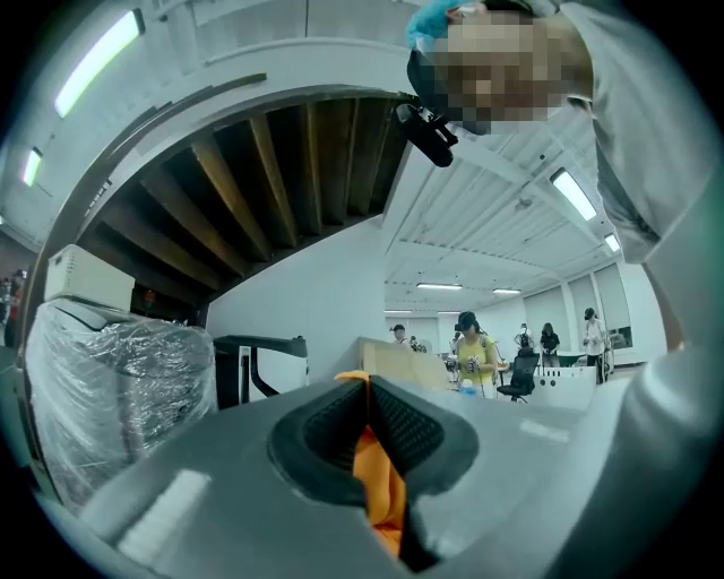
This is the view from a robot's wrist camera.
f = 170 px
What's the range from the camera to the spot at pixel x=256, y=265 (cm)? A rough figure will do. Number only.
135
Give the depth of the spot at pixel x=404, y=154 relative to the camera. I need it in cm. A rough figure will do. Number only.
111
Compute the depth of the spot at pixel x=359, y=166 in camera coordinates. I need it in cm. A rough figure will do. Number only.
112
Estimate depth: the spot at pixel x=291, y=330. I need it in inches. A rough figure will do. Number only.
52
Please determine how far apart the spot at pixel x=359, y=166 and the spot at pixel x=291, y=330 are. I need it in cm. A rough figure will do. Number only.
140
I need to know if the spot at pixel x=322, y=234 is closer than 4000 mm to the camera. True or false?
true
